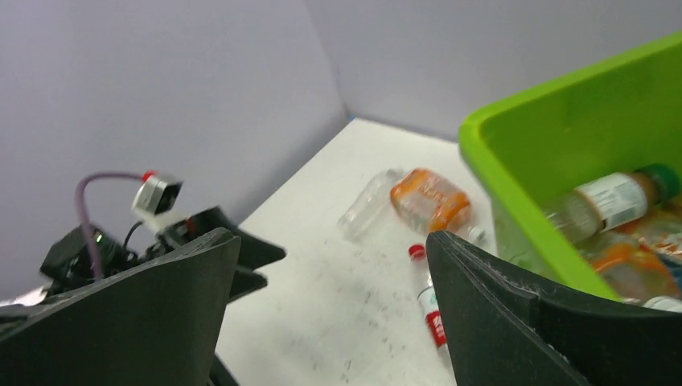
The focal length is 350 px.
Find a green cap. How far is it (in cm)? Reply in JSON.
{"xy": [659, 172], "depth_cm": 35.8}
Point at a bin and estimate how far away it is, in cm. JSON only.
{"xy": [588, 126], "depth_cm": 33.0}
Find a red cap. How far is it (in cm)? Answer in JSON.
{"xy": [417, 251], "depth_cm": 64.2}
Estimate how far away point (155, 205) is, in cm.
38.4
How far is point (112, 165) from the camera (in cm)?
69.5
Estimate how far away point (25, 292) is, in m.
0.659
